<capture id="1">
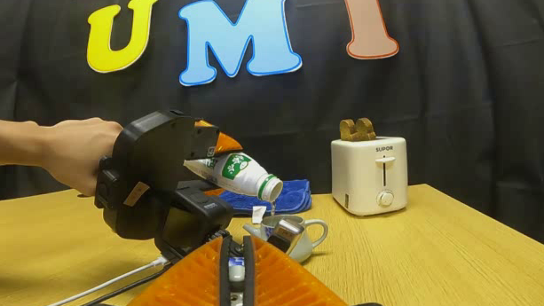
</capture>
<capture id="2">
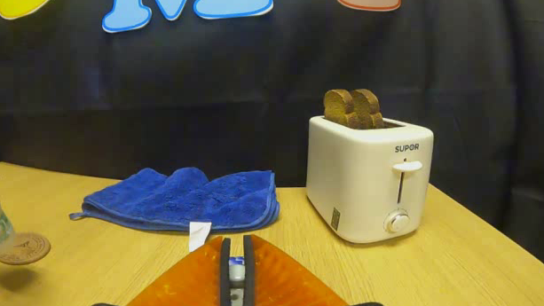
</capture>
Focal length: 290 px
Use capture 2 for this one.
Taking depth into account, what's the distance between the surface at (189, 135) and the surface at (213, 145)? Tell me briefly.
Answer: Approximately 53 millimeters.
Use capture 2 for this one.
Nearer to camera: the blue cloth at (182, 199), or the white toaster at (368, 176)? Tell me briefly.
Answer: The white toaster is nearer.
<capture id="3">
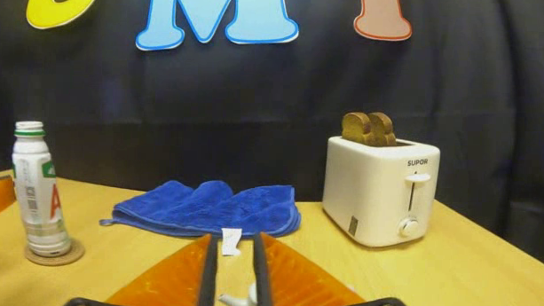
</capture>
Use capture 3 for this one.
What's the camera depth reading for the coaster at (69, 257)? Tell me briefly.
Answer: Estimated at 281 millimeters.
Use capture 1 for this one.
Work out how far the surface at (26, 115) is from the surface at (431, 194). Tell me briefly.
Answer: Somewhere around 1368 millimeters.
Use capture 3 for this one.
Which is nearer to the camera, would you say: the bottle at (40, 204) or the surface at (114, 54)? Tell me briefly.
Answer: It looks like the bottle at (40, 204) is nearer.
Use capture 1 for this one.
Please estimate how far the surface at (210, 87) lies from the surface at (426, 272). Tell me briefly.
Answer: Looks like 725 millimeters.
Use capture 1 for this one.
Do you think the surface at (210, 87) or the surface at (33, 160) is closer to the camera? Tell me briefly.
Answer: It's the surface at (33, 160).
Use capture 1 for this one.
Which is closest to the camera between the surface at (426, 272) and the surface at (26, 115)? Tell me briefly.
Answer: The surface at (426, 272) is closest.
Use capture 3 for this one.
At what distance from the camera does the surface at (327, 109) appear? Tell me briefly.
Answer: 587 millimeters or so.
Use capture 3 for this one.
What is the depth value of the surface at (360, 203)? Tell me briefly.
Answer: Close to 394 millimeters.
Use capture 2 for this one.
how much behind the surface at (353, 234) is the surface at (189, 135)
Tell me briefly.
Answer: Around 198 millimeters, I think.
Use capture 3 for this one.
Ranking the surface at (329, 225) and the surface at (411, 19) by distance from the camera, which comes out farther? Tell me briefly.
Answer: The surface at (411, 19), by depth.
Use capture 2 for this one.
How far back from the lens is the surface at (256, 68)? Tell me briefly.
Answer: The surface at (256, 68) sits about 507 millimeters away.
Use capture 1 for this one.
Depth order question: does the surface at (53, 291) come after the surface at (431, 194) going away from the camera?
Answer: Nope.
